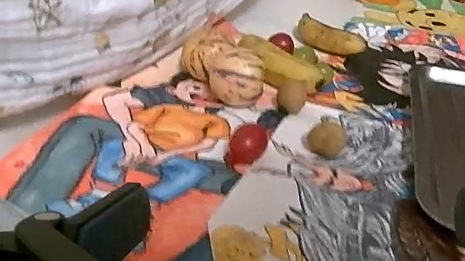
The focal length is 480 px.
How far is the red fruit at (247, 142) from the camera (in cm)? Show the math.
Actual size ≈ 3.5 cm
Edges: (236, 167), (257, 124)
Size in pixels = √((257 − 236)² + (167 − 124)²) = 48 px
Depth = focal length × actual size ÷ size in pixels = 480 × 3.5 ÷ 48 = 35.0 cm
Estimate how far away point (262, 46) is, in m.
0.481
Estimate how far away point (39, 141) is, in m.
0.306
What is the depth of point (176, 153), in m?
0.339
